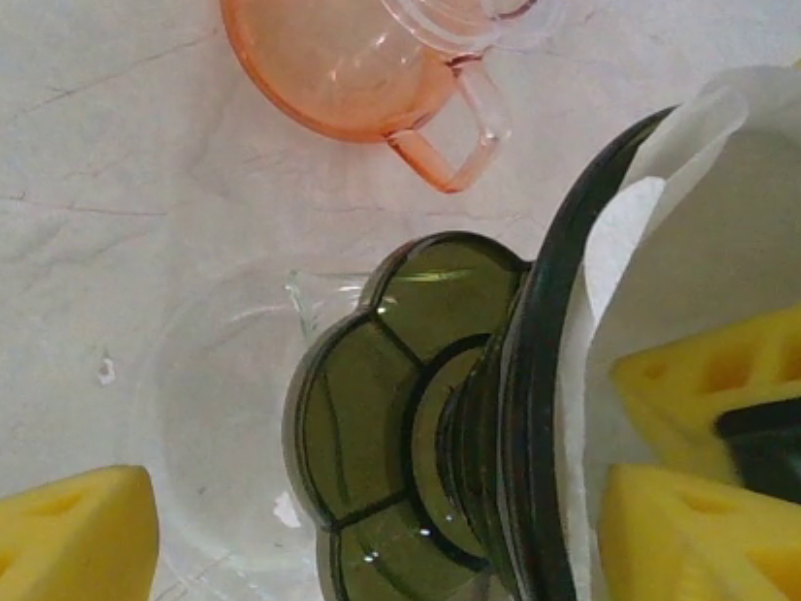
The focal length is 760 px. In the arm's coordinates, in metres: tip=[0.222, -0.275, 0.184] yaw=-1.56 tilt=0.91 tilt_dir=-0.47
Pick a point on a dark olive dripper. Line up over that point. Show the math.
Dark olive dripper: pixel (404, 466)
Where the gripper would land: (91, 487)
Offset right in the picture ~ 0.036 m
Offset up in the picture ~ 0.005 m
Picture right, in the arm's axes = (cos(yaw), sin(yaw)) = (cos(-1.56), sin(-1.56)) = (0.011, -1.000)
Picture up, in the arm's axes = (-sin(yaw), cos(yaw)) = (1.000, 0.011)
Move = offset right * picture right + offset up * picture up = 0.036 * (0.011, -1.000) + 0.005 * (1.000, 0.011) = (0.005, -0.036) m
Target = tip + move = (0.222, -0.275) + (0.005, -0.036) = (0.227, -0.311) m
Length of the move = sqrt(0.005**2 + (-0.036)**2) = 0.036 m
Already lined up (within 0.02 m)? 0.036 >= 0.02, so no
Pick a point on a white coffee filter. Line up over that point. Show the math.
White coffee filter: pixel (770, 216)
Where the gripper would land: (91, 487)
Offset right in the picture ~ 0.061 m
Offset up in the picture ~ 0.041 m
Picture right, in the arm's axes = (cos(yaw), sin(yaw)) = (cos(-1.56), sin(-1.56)) = (0.011, -1.000)
Picture up, in the arm's axes = (-sin(yaw), cos(yaw)) = (1.000, 0.011)
Move = offset right * picture right + offset up * picture up = 0.061 * (0.011, -1.000) + 0.041 * (1.000, 0.011) = (0.042, -0.061) m
Target = tip + move = (0.222, -0.275) + (0.042, -0.061) = (0.264, -0.336) m
Length of the move = sqrt(0.042**2 + (-0.061)**2) = 0.074 m
Already lined up (within 0.02 m)? 0.074 >= 0.02, so no
